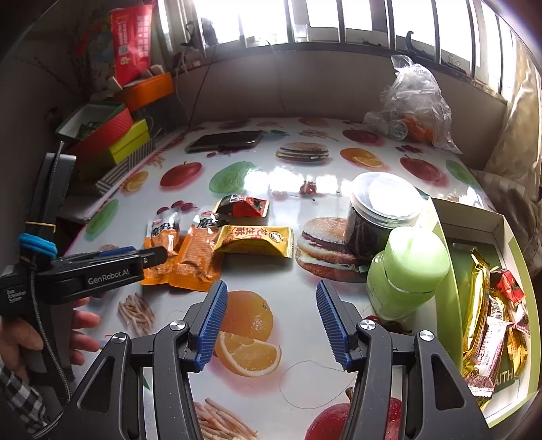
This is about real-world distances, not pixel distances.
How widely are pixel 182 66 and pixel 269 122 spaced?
1.272ft

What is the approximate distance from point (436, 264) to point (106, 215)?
1.511 ft

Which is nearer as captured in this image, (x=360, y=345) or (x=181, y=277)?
(x=360, y=345)

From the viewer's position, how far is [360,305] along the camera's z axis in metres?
0.157

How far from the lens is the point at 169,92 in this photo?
50.2 centimetres

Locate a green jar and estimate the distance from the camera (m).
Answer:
[406,270], 0.106 m

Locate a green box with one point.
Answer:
[522, 304]

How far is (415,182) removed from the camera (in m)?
0.263

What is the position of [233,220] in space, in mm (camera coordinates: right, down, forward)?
(-44, -12, 246)

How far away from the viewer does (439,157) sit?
315 millimetres

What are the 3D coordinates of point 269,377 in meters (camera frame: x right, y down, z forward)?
(-0.001, 0.110, 0.128)

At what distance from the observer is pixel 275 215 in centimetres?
24.4

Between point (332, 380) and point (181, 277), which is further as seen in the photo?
point (181, 277)

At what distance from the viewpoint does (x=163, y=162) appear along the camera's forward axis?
1.345 feet

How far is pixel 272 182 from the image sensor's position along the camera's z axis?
0.956ft

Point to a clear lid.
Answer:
[379,216]

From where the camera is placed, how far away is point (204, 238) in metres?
0.222

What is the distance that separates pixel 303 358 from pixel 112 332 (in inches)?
7.71

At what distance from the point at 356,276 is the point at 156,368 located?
173 mm

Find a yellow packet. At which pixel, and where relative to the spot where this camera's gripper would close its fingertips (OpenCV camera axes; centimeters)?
(254, 240), offset (-1.6, -2.7, 6.9)

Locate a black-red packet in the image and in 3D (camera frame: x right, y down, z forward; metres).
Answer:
[244,206], at (-0.029, -0.027, 0.237)

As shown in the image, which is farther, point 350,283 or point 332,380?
point 350,283

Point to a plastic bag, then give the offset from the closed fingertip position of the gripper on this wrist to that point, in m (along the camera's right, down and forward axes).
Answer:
[413, 108], offset (0.301, -0.295, 0.178)
